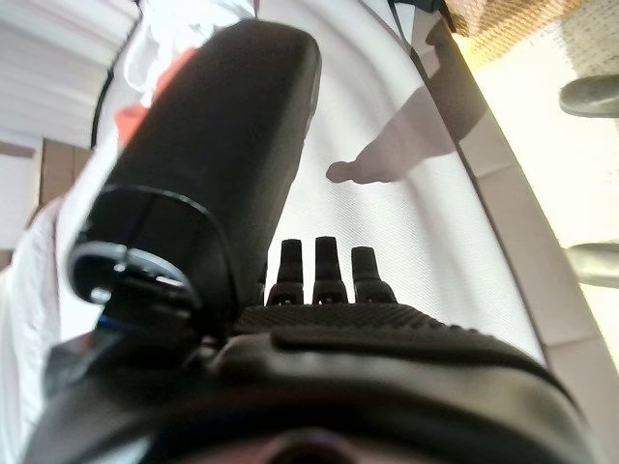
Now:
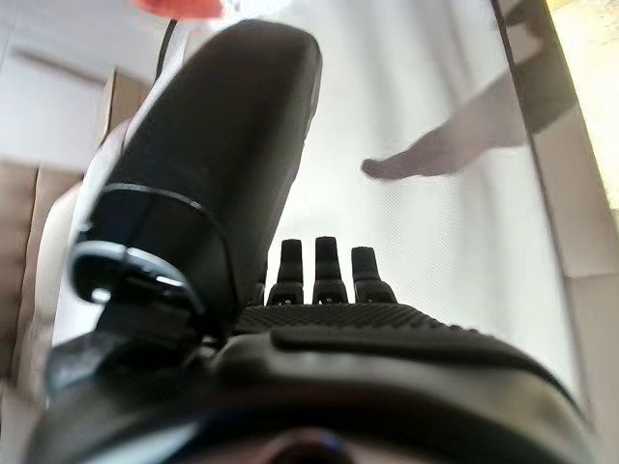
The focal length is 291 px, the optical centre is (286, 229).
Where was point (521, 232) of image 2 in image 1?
[497, 311]
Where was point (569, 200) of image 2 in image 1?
[527, 266]
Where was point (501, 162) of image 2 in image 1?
[462, 242]
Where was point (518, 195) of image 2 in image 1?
[485, 273]
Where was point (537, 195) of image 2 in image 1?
[500, 269]
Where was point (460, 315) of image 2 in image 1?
hidden
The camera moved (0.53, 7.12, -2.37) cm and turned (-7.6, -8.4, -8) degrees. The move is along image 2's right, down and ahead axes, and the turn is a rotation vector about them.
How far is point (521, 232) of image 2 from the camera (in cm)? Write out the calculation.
Match in image 1: (497, 311)
Lens distortion: small
With the camera's turn undone = (497, 311) rotated by (7.6, 8.4, 8) degrees = (548, 312)
Parallax in y = 312 - 232 = 80 px
Pixels from centre = 312 - 229 = 83 px
Depth = (focal length * move down - pixels from centre * move ahead) / parallax = (291 * 7.12 - 83 * (-2.37)) / 80 = (2071.92 - (-196.71)) / 80 = 2268.63 / 80 = 28.4 cm
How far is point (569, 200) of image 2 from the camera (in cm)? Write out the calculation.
Match in image 1: (527, 266)
Lens distortion: small
With the camera's turn undone = (527, 266) rotated by (7.6, 8.4, 8) degrees = (598, 270)
Parallax in y = 270 - 200 = 70 px
Pixels from centre = 270 - 229 = 41 px
Depth = (focal length * move down - pixels from centre * move ahead) / parallax = (291 * 7.12 - 41 * (-2.37)) / 70 = (2071.92 - (-97.17)) / 70 = 2169.09 / 70 = 31.0 cm
